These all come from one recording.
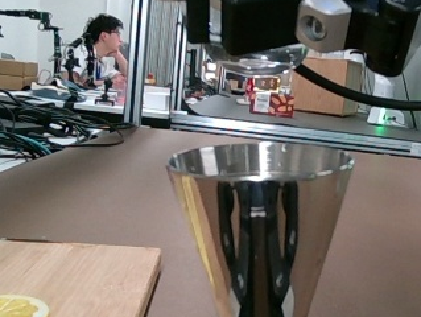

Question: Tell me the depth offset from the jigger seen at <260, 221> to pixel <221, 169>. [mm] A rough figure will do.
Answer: 33

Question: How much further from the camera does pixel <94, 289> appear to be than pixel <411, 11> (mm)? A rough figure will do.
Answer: 192

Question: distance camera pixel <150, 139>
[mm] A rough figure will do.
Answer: 1276

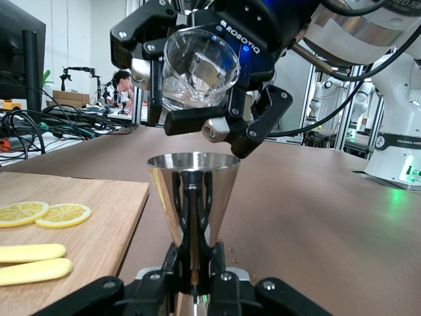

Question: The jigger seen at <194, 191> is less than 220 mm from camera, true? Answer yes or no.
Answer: yes

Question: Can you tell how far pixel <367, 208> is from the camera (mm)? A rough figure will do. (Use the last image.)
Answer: 521

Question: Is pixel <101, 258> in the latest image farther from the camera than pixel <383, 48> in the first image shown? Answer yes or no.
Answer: yes

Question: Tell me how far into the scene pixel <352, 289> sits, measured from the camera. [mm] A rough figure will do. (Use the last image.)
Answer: 263

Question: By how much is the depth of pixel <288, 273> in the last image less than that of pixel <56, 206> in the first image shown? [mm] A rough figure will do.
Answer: 371

